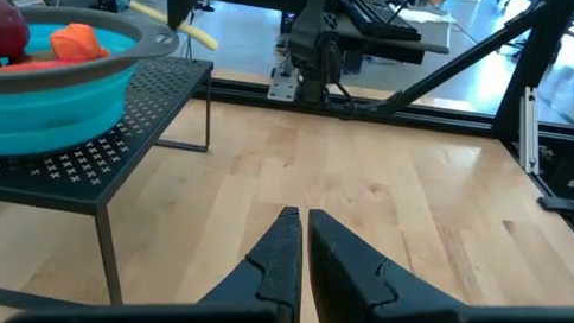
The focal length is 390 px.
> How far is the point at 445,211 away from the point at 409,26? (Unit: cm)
roughly 69.5 cm
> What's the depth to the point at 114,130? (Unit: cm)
roughly 33.2 cm
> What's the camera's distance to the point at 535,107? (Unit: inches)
roughly 26.5 in
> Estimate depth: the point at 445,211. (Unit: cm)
roughly 52.1 cm
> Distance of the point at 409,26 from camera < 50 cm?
nope
